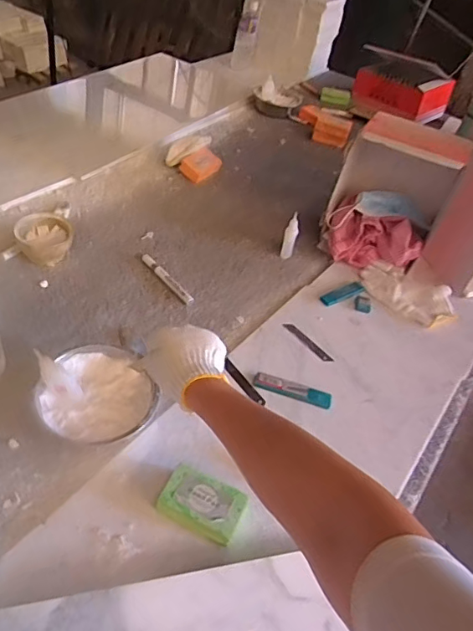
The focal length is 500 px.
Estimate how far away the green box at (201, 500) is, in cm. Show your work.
Opposite edges: (163, 486), (239, 523)
True size ~ 9.9 cm
Size in pixels = sqrt((239 - 163)**2 + (523 - 486)**2) = 85 px
Distance = focal length * true size / size in pixels = 500 * 9.9 / 85 = 58.2 cm
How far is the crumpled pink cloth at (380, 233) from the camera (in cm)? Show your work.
Opposite edges: (327, 230), (420, 254)
True size ~ 19.1 cm
Size in pixels = sqrt((420 - 327)**2 + (254 - 230)**2) = 96 px
Distance = focal length * true size / size in pixels = 500 * 19.1 / 96 = 99.5 cm
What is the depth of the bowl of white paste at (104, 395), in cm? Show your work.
Opposite edges: (34, 395), (159, 395)
True size ~ 16.6 cm
Size in pixels = 159 - 34 = 125 px
Distance = focal length * true size / size in pixels = 500 * 16.6 / 125 = 66.4 cm
